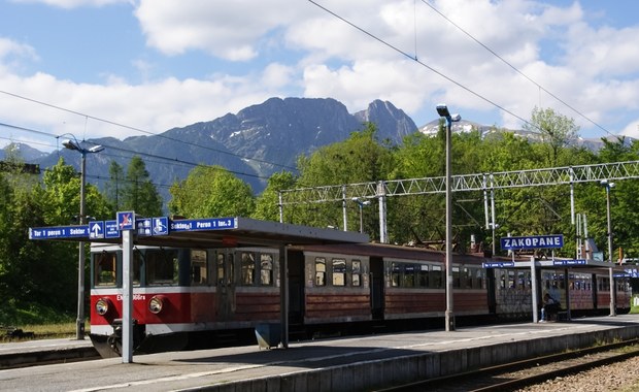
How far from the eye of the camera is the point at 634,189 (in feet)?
251

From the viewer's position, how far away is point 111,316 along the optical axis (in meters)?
21.0

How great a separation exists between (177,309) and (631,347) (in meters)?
15.3

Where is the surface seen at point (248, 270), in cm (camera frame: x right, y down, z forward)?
(-183, 194, 2280)

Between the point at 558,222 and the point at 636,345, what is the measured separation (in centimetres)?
4784

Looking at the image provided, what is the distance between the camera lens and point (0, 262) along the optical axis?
49.2 meters

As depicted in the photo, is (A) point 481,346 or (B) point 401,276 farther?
(B) point 401,276

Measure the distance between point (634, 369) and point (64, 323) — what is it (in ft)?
115

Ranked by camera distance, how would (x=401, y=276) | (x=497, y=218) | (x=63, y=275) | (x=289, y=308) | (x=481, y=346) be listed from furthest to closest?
(x=497, y=218) > (x=63, y=275) > (x=401, y=276) > (x=289, y=308) > (x=481, y=346)

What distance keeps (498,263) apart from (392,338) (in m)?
13.5

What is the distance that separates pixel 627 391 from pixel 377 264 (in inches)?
567

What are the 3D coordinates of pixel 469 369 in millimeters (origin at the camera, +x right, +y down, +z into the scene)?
(3382, 3916, 19797)

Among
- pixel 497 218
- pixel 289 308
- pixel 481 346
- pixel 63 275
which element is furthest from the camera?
pixel 497 218

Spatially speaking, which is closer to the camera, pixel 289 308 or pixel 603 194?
pixel 289 308

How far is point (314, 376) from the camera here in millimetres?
14508

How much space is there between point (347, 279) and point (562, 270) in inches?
854

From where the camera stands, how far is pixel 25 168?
7931 cm

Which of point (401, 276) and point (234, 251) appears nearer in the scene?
point (234, 251)

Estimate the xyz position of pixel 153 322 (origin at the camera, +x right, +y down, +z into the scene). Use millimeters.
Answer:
(-3881, 2944, 20469)

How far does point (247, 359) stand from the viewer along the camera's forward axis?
17.9 meters

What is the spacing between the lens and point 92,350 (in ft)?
78.9

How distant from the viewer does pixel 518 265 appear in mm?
36156

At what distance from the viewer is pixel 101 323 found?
21.0m
